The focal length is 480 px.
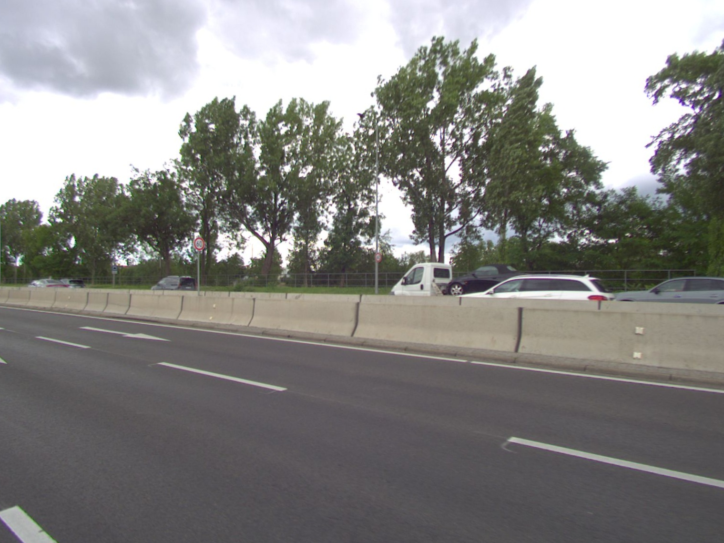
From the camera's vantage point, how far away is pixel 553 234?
1284 inches

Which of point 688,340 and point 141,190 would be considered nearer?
point 688,340

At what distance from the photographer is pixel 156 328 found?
43.4 ft

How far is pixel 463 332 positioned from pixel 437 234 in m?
28.1

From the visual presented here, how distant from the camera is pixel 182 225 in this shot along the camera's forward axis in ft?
144

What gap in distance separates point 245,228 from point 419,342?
139 feet

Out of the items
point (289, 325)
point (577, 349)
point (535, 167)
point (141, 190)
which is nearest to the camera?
point (577, 349)

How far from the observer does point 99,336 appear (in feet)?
37.9

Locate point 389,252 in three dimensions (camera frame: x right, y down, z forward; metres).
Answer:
(2.55, -1.80, 46.46)

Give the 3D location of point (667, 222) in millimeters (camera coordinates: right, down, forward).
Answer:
(18036, -2822, 29518)

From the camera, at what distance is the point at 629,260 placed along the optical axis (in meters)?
30.9

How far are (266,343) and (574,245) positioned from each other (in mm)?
29458

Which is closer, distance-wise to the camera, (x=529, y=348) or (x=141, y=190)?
(x=529, y=348)

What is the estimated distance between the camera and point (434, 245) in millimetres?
36536

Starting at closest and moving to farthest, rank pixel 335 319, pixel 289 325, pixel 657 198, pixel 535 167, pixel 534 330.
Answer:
pixel 534 330 < pixel 335 319 < pixel 289 325 < pixel 535 167 < pixel 657 198

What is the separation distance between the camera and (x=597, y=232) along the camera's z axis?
3143 cm

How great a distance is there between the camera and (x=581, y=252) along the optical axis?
3421 cm

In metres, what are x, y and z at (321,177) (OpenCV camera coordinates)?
(-3.84, -8.52, 44.14)

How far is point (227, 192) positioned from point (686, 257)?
122 feet

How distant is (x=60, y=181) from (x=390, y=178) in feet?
192

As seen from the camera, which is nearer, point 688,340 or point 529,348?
point 688,340

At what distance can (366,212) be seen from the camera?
4203 centimetres

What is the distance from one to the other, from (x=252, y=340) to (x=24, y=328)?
8.19 meters
